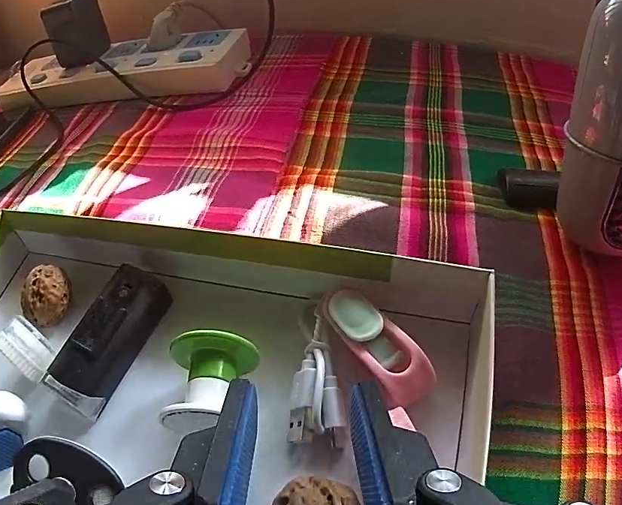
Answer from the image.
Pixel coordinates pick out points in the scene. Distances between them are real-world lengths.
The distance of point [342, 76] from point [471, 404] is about twenty-seven centimetres.
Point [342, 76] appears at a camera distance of thirty-four centimetres.
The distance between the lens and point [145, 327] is eighteen centimetres.
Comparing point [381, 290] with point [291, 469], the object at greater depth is point [381, 290].
